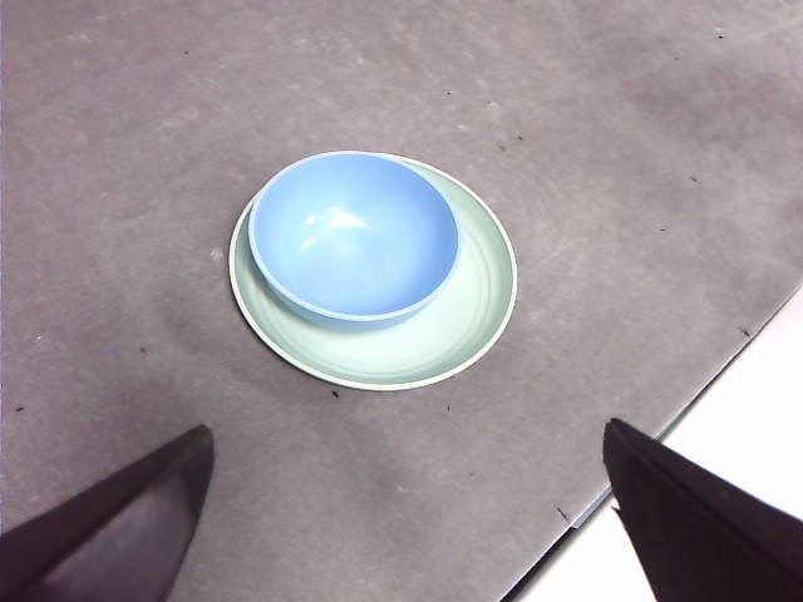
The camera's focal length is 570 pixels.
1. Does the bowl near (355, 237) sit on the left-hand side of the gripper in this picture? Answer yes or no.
Yes
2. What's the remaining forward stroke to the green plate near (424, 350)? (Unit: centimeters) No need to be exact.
25
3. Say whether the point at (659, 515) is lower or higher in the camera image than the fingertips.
Lower
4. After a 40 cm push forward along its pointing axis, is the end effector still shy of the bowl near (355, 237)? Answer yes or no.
No
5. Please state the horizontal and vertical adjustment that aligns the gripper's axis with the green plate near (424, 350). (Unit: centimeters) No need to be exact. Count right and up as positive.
1, -10
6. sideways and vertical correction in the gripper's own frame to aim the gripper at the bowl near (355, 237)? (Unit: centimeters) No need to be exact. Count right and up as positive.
-4, -3
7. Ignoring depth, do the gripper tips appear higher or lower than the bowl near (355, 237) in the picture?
Lower
